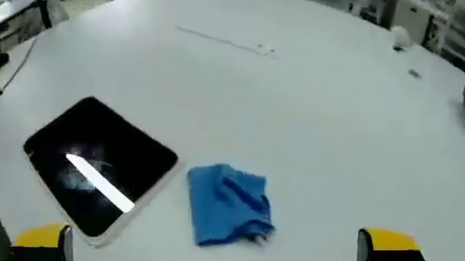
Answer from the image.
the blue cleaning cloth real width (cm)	8.2
